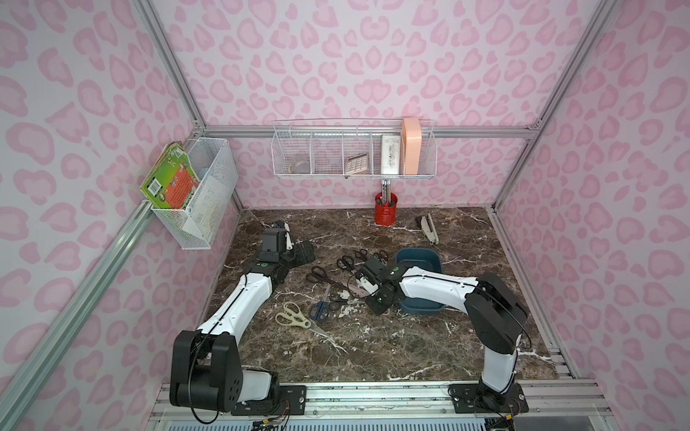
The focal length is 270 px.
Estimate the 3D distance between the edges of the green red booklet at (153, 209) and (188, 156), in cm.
18.7
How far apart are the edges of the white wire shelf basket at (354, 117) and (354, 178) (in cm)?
23.4
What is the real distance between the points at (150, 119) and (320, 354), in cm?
83.6
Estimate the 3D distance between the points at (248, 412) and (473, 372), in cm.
65.1
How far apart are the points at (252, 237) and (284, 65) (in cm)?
65.6
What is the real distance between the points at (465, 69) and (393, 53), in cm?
23.1
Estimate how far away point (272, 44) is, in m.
0.788
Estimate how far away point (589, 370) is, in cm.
79.9
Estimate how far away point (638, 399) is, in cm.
66.5
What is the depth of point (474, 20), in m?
0.751
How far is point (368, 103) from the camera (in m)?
0.923
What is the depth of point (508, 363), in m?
0.553
